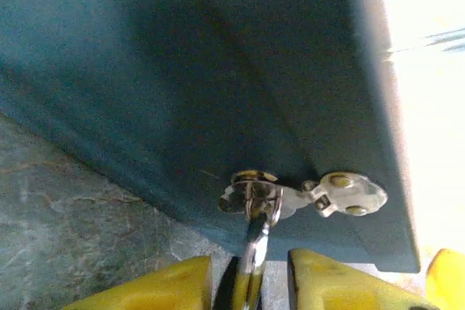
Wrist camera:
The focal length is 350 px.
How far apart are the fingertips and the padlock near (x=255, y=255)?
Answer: 1.5 cm.
